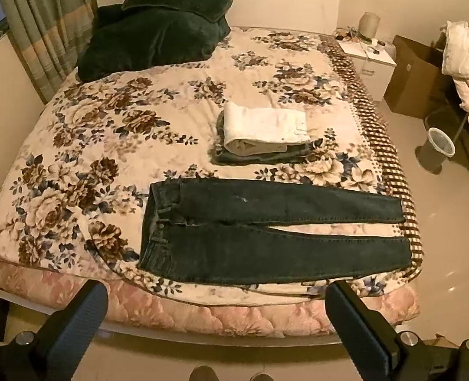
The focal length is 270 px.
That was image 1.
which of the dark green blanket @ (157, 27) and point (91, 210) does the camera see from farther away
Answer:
The dark green blanket @ (157, 27)
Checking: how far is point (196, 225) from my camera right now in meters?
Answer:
Approx. 0.832m
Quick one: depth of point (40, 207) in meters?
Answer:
Approx. 0.852m
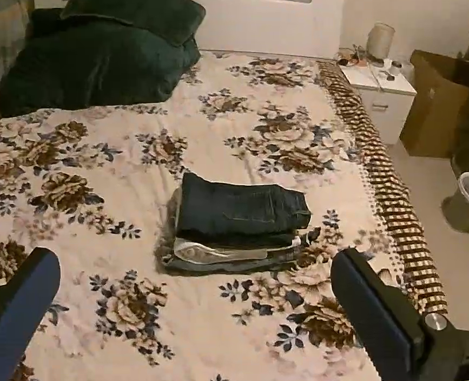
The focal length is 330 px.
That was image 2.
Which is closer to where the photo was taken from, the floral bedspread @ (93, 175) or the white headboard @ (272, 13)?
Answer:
The floral bedspread
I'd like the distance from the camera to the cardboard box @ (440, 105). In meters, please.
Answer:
Approx. 1.715m
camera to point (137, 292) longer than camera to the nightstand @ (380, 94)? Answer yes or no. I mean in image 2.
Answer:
No
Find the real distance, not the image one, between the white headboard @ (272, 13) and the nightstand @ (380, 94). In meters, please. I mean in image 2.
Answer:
Approx. 0.762m
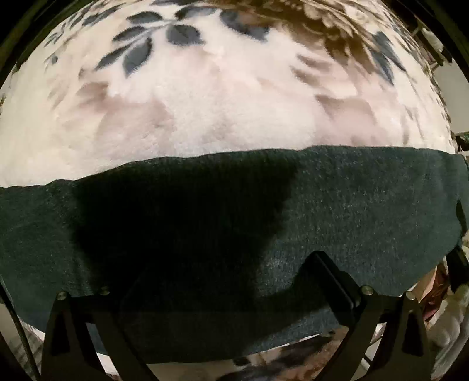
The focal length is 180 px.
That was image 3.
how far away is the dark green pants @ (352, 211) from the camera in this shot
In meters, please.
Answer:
Approx. 0.098m
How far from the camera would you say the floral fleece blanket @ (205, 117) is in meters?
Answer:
Approx. 0.092m
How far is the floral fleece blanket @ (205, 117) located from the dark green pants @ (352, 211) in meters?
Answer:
Approx. 0.105m
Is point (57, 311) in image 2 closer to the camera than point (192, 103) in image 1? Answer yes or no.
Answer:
Yes
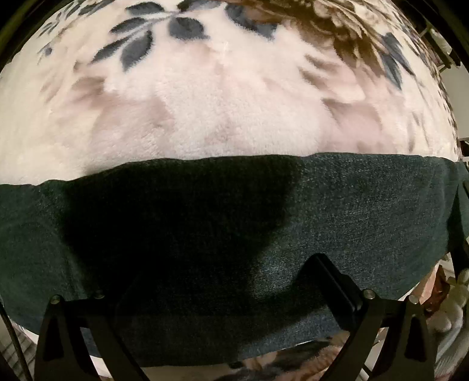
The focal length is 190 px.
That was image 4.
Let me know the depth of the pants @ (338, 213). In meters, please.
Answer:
Approx. 0.095m
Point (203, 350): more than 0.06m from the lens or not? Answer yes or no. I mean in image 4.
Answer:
Yes
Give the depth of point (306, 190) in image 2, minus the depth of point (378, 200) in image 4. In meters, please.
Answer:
0.943m
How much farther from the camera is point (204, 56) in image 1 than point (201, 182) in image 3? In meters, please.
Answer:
1.298m
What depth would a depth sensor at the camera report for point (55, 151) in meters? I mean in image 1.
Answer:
Approx. 1.003m
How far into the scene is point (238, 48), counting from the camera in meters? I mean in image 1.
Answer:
Approx. 1.492m
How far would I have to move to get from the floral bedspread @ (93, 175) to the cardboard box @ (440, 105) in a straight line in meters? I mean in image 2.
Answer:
Approx. 1.918m
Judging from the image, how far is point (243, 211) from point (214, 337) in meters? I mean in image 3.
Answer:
Approx. 0.089m
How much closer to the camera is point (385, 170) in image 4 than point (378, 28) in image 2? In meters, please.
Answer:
1.650m
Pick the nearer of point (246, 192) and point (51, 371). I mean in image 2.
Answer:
Point (51, 371)
